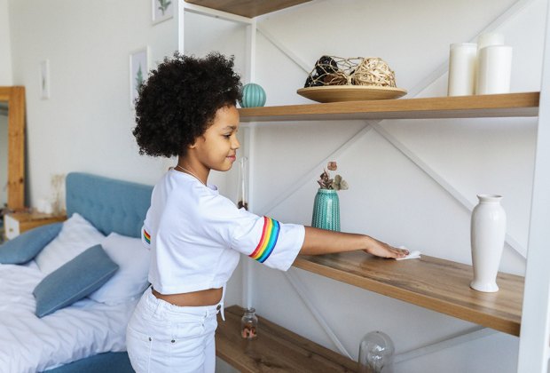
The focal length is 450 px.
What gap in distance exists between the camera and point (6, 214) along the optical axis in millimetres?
4172

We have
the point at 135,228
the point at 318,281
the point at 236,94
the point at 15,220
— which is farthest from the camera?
the point at 15,220

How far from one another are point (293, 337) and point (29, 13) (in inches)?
159

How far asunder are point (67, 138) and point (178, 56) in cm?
272

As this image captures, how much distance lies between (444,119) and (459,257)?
411mm

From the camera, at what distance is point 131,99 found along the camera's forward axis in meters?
2.87

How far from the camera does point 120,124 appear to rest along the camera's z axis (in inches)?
119

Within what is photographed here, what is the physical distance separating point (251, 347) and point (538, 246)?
1157 millimetres

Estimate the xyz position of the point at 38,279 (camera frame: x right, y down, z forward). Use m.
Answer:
(-1.36, 0.53, 2.60)

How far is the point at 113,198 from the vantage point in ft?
9.27

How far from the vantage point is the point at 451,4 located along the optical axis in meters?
1.32

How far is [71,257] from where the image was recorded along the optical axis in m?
2.65

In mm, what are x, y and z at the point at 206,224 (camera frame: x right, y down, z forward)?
(-182, 100, 1196)

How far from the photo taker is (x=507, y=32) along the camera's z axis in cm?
120

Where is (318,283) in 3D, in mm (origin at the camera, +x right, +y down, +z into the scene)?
(169, 382, 1778)

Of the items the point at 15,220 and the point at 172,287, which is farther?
the point at 15,220

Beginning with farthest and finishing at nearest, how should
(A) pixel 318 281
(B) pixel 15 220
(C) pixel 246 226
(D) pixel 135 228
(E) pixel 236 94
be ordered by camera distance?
(B) pixel 15 220 → (D) pixel 135 228 → (A) pixel 318 281 → (E) pixel 236 94 → (C) pixel 246 226

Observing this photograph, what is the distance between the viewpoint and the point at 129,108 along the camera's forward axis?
9.57ft

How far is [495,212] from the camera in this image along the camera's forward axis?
3.27 ft

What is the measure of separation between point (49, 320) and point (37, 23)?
310cm

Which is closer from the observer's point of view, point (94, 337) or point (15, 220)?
point (94, 337)

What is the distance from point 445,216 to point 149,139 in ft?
3.05

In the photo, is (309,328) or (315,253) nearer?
(315,253)
